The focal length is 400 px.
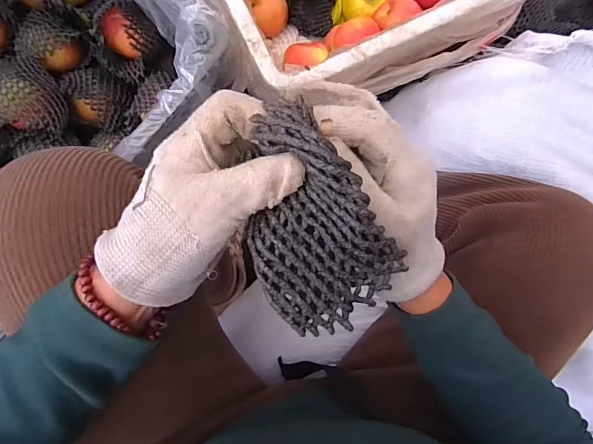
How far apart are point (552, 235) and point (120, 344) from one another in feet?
1.150

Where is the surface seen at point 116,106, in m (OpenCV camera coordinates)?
(-0.237, -0.153, 0.544)

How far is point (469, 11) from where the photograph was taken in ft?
1.332

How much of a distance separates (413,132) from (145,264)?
384 mm

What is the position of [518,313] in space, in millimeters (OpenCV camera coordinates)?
(208, 86, 368)

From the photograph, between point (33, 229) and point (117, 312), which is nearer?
point (117, 312)

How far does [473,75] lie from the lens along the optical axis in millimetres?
464

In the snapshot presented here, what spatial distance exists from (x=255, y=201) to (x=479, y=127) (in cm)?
34.8

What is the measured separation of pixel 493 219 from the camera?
372 mm

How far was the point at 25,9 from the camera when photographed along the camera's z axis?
1.727 ft

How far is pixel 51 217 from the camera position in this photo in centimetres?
31.5

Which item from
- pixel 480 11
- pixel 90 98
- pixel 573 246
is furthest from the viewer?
pixel 90 98

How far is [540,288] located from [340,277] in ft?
0.823

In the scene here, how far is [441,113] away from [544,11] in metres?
0.290

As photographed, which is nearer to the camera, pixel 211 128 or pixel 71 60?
pixel 211 128

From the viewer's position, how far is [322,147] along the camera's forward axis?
7.58 inches

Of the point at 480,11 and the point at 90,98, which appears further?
the point at 90,98

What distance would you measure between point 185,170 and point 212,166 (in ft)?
0.047

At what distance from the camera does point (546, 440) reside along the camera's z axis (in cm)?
27.3

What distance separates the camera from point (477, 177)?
42.8cm

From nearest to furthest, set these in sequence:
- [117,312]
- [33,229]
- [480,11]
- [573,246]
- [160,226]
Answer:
1. [160,226]
2. [117,312]
3. [33,229]
4. [573,246]
5. [480,11]

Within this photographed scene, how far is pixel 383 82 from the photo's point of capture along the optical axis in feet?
1.604

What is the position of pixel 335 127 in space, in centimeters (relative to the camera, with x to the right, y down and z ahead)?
(2.1, -5.0, 21.2)
